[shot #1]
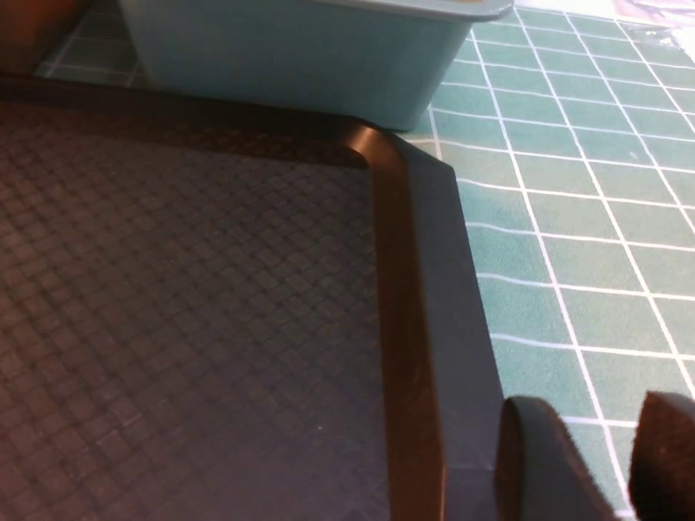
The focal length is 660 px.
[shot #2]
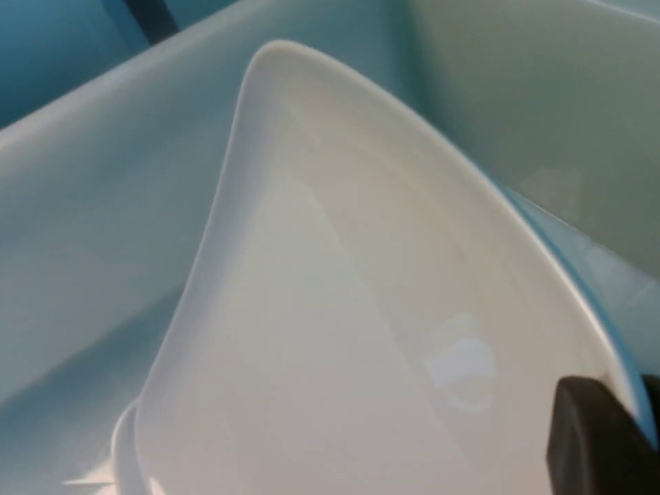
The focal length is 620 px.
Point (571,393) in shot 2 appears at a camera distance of 9.1 cm.
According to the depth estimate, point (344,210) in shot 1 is 32.9 cm from the camera.
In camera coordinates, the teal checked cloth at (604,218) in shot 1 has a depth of 36.7 cm.
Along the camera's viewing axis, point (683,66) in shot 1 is 53.8 cm out.
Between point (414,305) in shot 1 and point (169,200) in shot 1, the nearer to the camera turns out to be point (414,305) in shot 1.
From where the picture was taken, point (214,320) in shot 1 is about 26.6 cm away.
